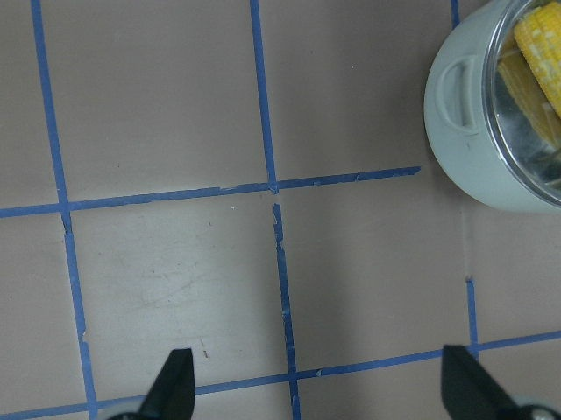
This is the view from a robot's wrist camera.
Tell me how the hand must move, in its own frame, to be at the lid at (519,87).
right by 26.1 cm, up by 16.8 cm and forward by 32.5 cm

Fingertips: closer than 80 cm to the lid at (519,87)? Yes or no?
yes

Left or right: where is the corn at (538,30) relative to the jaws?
right

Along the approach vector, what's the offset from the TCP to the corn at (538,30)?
around 27.6 cm

